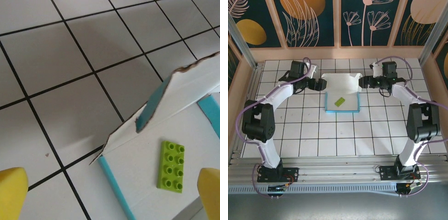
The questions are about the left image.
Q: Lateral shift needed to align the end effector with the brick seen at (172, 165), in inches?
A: Roughly 3.3 in to the right for the brick seen at (172, 165).
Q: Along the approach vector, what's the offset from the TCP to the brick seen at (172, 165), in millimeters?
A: Estimated 118 mm.
